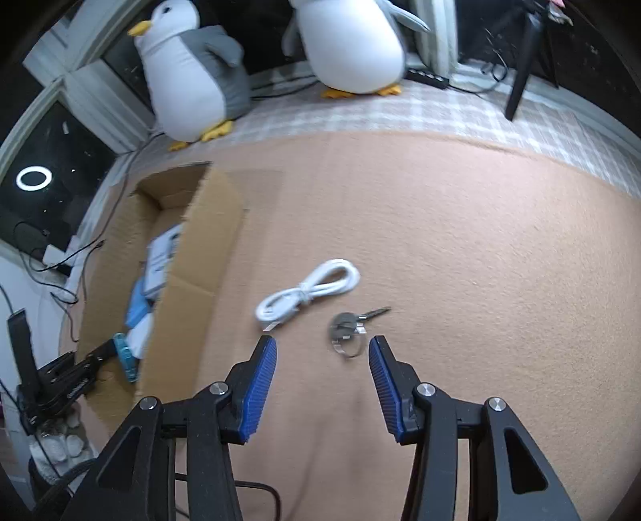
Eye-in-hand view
Let me know whether the point @ (460, 241) is farther from the camera than 30 centimetres. No
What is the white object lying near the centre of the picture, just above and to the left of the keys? A bundled white cable
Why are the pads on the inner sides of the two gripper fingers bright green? The pads on the gripper fingers are blue, not green.
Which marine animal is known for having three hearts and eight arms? The octopus
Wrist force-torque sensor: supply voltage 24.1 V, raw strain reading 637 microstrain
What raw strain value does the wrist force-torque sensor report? 637 microstrain
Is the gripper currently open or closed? It is open
